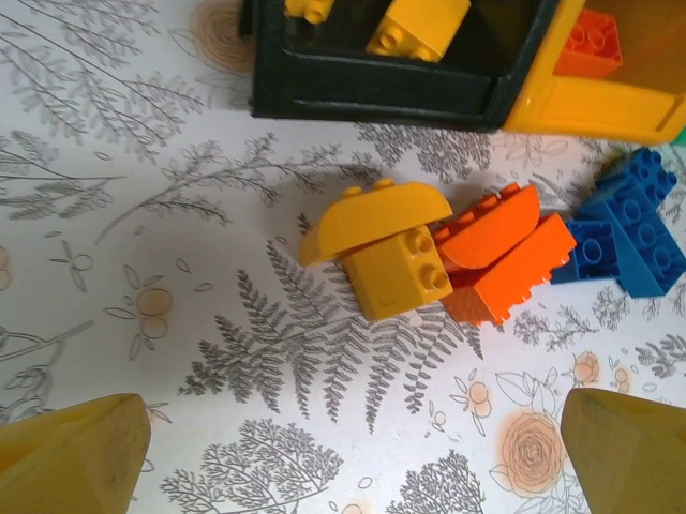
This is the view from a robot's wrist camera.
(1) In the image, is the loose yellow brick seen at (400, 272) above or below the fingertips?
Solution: Above.
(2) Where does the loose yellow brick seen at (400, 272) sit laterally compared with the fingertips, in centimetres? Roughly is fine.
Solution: Right: 2 centimetres.
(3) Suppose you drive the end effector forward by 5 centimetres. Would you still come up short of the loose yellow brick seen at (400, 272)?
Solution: Yes.
